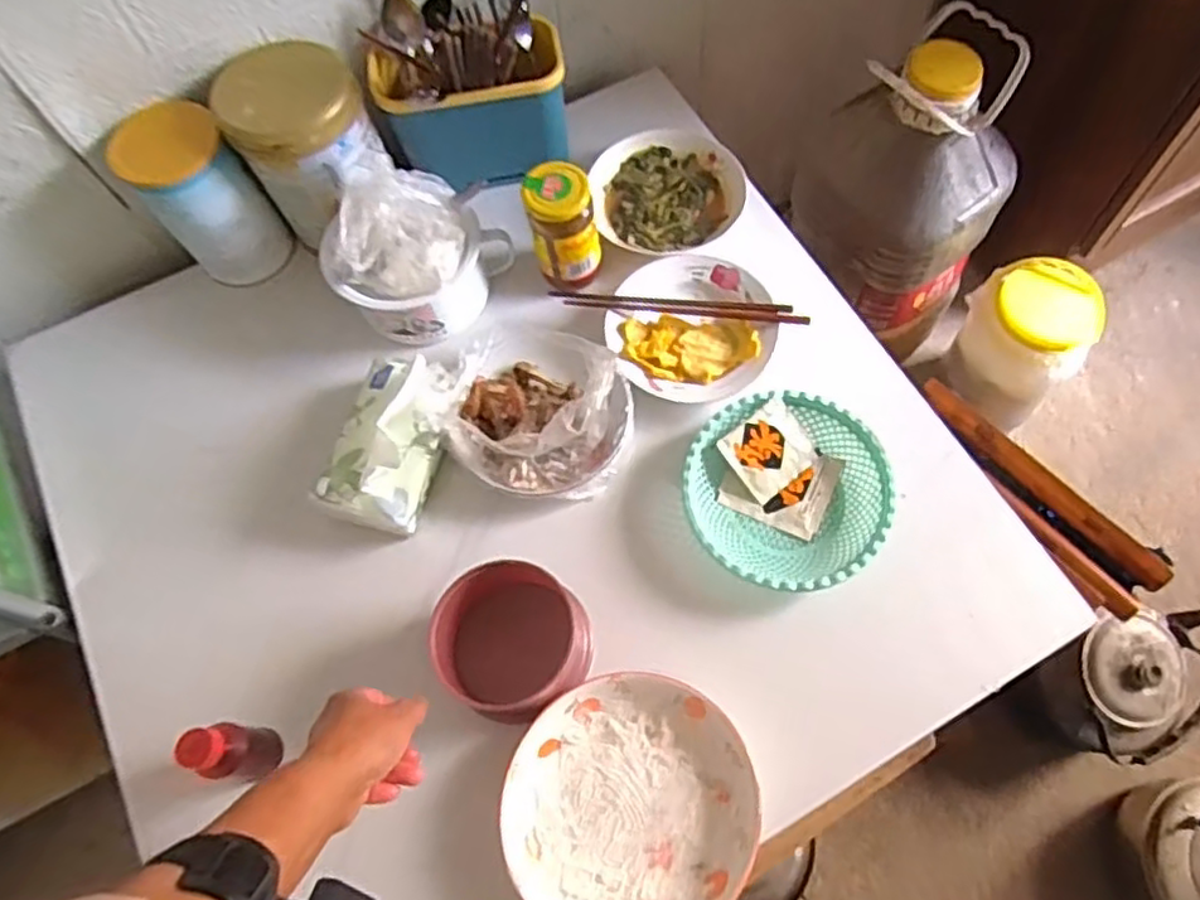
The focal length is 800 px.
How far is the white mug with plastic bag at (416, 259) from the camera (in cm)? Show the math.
Edge pixels: (338, 170), (488, 296)
Physical size ≈ 19.3 cm
Size in pixels = √((488 - 338)² + (296 - 170)²) = 196 px
Distance from the camera = focal length · physical size / size in pixels = 800 · 19.3 / 196 = 78.8 cm
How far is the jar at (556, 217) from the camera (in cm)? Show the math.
Edge pixels: (549, 160), (574, 288)
Physical size ≈ 12.8 cm
Size in pixels = √((574 - 549)² + (288 - 160)²) = 130 px
Distance from the camera = focal length · physical size / size in pixels = 800 · 12.8 / 130 = 78.8 cm
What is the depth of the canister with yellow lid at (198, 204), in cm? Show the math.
Edge pixels: (138, 109), (255, 284)
Physical size ≈ 21.0 cm
Size in pixels = √((255 - 138)² + (284 - 109)²) = 211 px
Distance from the camera = focal length · physical size / size in pixels = 800 · 21.0 / 211 = 79.6 cm
